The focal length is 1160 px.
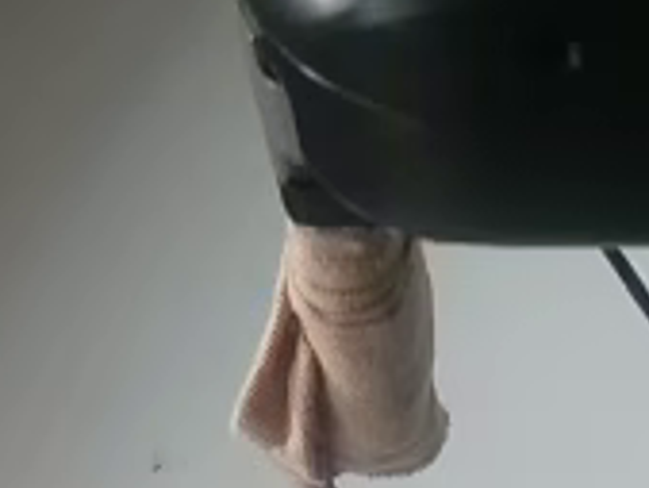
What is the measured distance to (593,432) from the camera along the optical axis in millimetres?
1104

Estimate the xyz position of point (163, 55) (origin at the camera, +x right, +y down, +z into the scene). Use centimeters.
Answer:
(-23.3, -27.7, 184.5)

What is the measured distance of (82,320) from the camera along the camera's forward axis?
154.3cm

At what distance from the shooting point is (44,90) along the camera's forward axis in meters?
1.929

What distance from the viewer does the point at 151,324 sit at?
1.483m

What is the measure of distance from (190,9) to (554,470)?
1066mm

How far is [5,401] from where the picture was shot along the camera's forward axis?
151.2cm

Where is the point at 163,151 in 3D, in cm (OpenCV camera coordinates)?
(-21.7, -12.4, 169.3)

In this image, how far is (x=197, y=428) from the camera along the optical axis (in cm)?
134.2

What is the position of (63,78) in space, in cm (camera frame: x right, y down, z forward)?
(-39.2, -24.9, 192.5)

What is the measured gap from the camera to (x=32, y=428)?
1.461 meters

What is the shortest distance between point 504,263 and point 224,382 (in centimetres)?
35.0

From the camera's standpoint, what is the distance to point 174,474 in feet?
4.313

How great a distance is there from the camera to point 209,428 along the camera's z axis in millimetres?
1334
